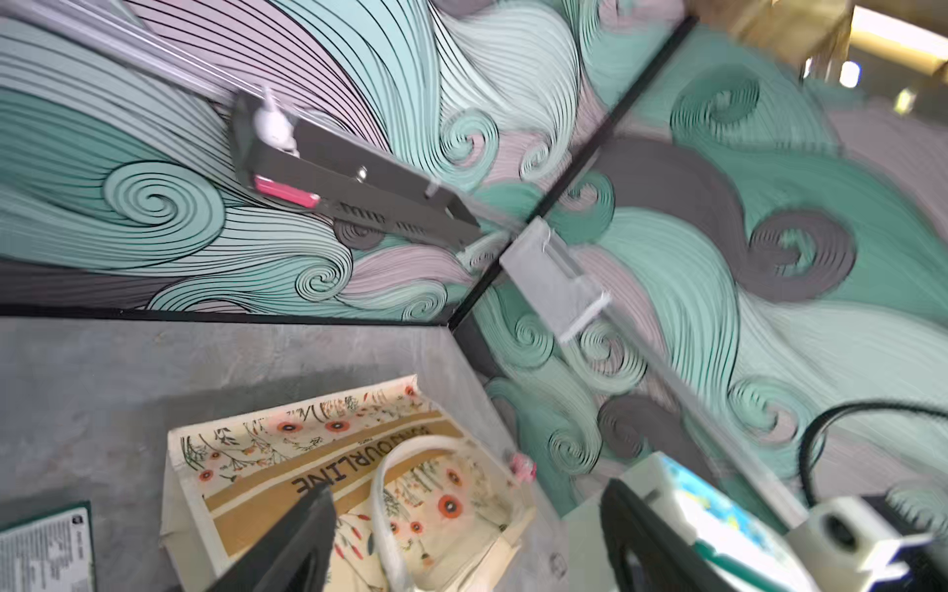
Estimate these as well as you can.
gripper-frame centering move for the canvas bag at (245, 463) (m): left by 0.246, down by 0.226
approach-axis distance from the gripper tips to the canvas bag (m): 0.190
